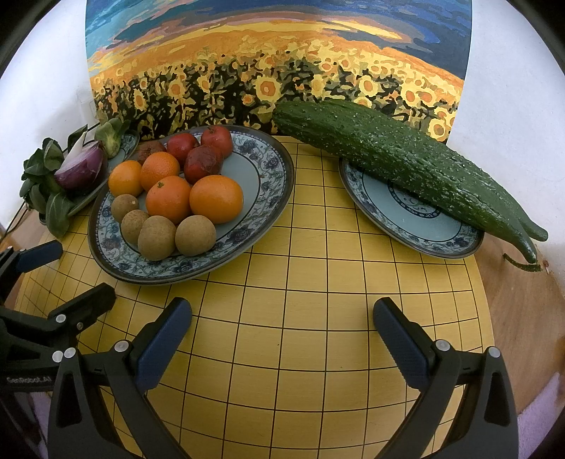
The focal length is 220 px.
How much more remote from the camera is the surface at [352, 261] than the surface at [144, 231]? 0.023 m.
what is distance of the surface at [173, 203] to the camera 0.123 m.
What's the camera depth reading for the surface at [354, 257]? 0.133 m.
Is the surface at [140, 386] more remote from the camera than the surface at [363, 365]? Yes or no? No.
